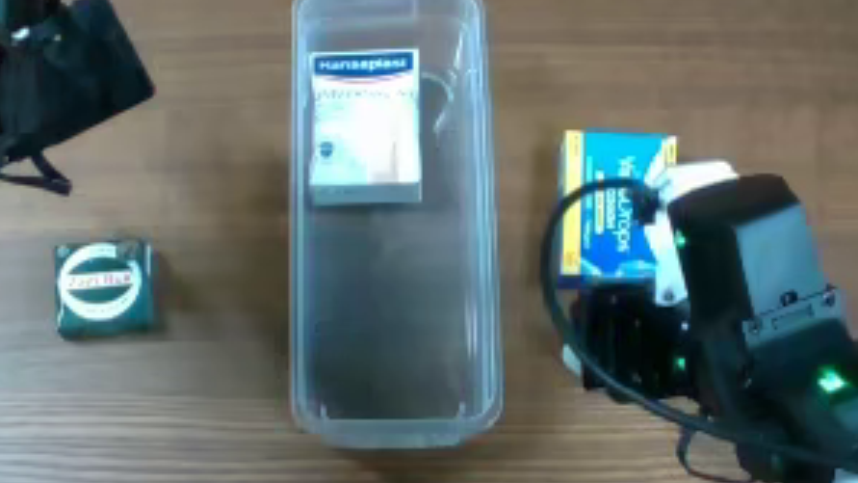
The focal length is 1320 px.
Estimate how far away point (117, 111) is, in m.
0.741
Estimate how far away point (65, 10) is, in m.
0.726
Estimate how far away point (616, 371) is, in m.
0.739
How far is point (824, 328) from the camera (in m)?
0.621
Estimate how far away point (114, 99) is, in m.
0.734
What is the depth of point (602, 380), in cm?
76.8
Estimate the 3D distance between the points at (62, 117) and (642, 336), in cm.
34.6
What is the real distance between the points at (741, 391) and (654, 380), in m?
0.130
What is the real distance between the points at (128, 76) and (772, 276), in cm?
37.3
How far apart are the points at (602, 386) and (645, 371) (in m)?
0.034
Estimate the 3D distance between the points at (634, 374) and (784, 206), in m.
0.166
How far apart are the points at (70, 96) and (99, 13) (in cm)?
5.7
